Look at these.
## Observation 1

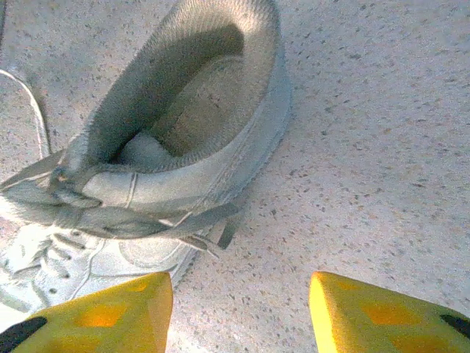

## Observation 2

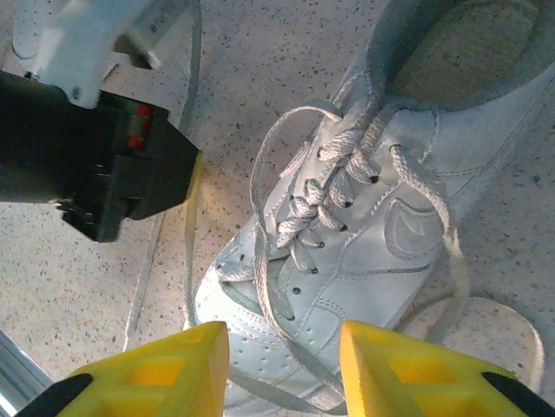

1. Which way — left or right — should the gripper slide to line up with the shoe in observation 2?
right
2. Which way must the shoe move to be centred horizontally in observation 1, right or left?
right
